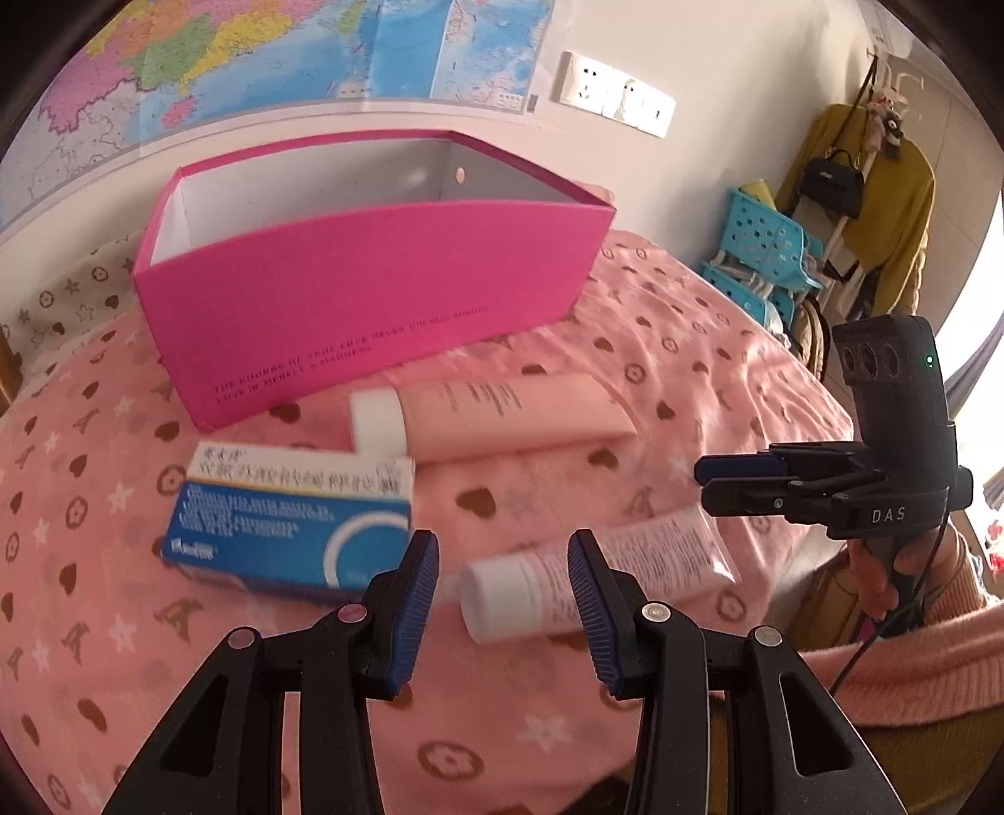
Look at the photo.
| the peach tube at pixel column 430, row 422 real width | 3.8 cm |
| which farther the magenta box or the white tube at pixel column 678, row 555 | the white tube |
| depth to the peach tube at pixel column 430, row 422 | 17.4 cm |
